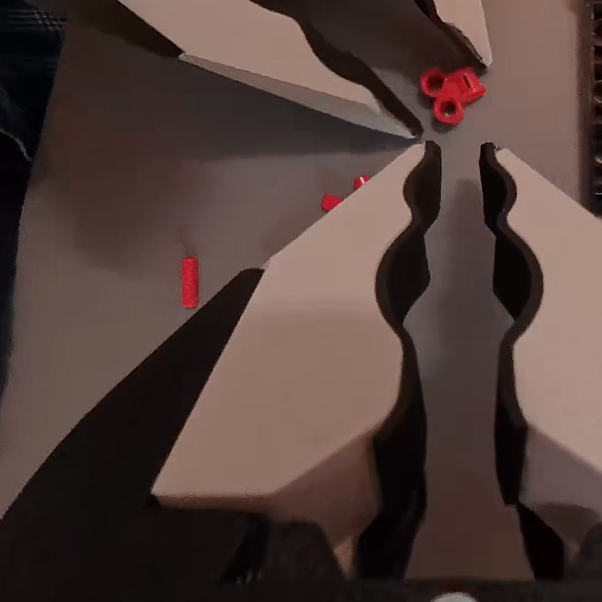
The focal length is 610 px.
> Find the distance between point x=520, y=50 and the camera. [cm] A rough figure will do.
15 centimetres
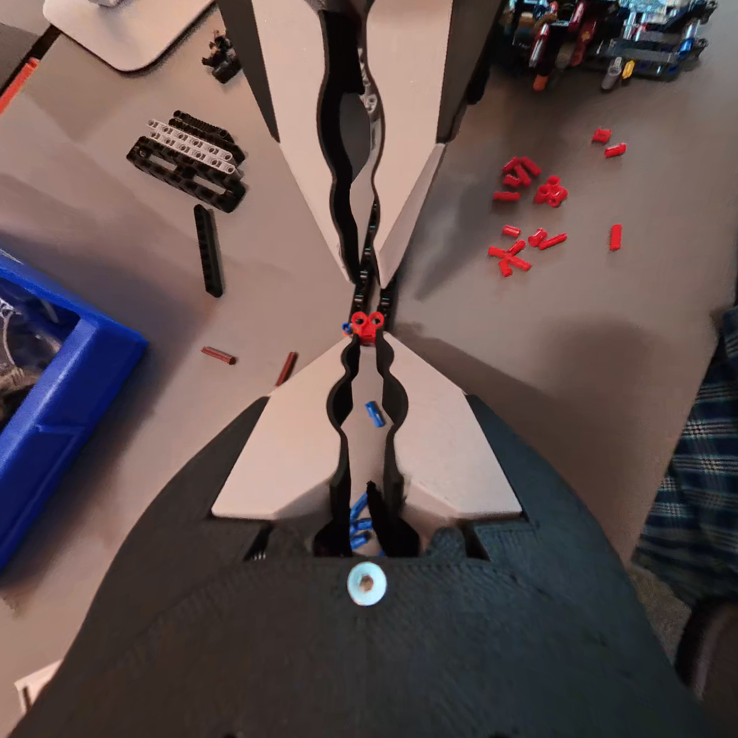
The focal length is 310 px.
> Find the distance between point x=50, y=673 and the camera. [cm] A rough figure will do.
18 centimetres
